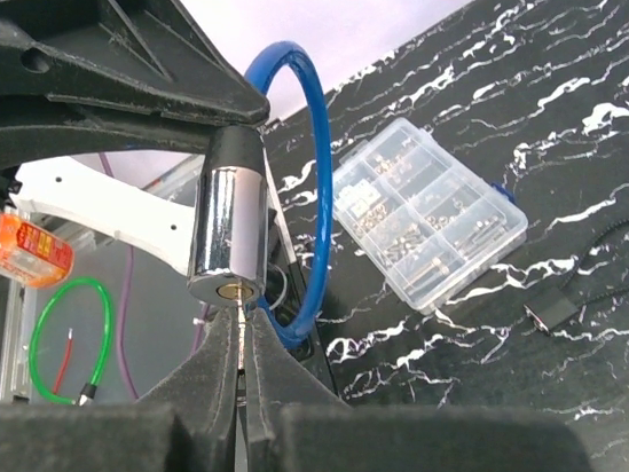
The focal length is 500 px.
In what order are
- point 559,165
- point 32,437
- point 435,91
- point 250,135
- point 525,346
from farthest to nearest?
1. point 435,91
2. point 559,165
3. point 525,346
4. point 250,135
5. point 32,437

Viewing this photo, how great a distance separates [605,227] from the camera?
49.3cm

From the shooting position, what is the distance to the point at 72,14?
0.174 meters

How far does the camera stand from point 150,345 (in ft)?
2.205

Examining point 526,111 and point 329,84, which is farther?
point 329,84

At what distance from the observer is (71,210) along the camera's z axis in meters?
0.455

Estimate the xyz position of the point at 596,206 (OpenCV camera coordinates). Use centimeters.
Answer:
(26.3, -2.7, 50.5)

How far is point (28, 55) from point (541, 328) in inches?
17.78

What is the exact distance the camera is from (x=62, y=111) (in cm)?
17.8

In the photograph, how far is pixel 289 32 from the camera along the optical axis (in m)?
0.704

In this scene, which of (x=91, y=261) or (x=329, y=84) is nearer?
(x=329, y=84)

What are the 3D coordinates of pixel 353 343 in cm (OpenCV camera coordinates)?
(4.0, 11.6, 54.5)

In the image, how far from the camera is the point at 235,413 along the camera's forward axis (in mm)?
76

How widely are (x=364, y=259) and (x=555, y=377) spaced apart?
224 millimetres

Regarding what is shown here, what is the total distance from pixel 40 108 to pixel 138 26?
49 millimetres

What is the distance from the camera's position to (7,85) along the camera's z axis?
15.6 centimetres

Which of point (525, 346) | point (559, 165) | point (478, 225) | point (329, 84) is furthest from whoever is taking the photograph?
point (329, 84)

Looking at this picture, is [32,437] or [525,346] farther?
[525,346]

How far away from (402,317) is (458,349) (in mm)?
65

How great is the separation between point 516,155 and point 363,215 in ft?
0.567

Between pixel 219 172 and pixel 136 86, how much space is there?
0.043 m

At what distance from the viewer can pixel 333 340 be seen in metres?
0.555

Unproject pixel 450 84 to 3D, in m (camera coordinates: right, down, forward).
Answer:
(0.166, -0.188, 0.650)
